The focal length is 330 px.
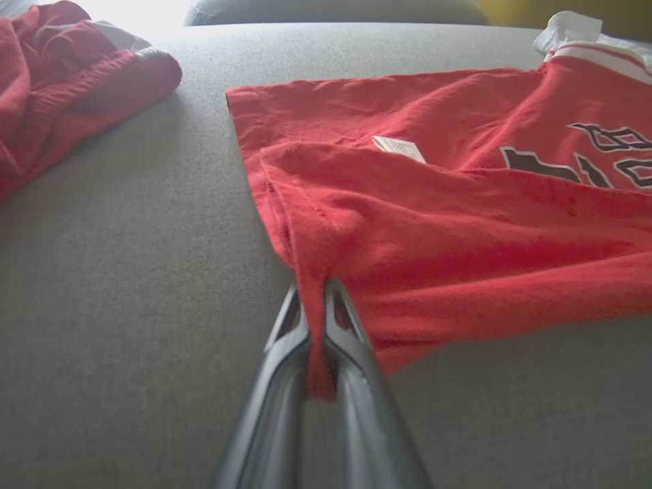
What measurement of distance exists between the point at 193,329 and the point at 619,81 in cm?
35.2

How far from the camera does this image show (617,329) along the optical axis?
15.7 cm

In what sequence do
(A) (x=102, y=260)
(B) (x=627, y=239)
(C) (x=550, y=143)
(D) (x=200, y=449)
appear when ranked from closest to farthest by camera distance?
(D) (x=200, y=449)
(A) (x=102, y=260)
(B) (x=627, y=239)
(C) (x=550, y=143)

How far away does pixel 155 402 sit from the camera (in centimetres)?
12.0

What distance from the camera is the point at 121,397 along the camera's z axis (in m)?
0.12

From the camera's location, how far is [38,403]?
0.11m

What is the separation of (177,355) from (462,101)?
224mm

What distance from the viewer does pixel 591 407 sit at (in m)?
0.14

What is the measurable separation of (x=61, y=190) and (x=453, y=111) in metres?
0.23

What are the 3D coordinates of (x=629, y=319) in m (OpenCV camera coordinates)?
(0.147, 0.036, 0.161)

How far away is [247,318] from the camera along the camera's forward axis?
0.14 meters

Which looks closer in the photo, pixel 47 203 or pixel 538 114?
pixel 47 203

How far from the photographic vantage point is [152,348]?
0.419ft

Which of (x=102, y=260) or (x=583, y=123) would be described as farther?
(x=583, y=123)

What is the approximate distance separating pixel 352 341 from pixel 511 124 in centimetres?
19.0

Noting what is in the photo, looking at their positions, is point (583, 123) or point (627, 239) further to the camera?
point (583, 123)

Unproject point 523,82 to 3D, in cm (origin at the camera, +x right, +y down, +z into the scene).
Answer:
(14.6, -12.0, 24.3)

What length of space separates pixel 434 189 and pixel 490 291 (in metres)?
0.05

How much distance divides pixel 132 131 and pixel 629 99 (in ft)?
1.18

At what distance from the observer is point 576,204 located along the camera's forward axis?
0.565ft

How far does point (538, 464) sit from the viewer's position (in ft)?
0.43

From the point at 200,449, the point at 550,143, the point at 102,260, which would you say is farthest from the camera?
the point at 550,143

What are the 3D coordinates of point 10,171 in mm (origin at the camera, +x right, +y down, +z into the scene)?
(-151, -35, 148)
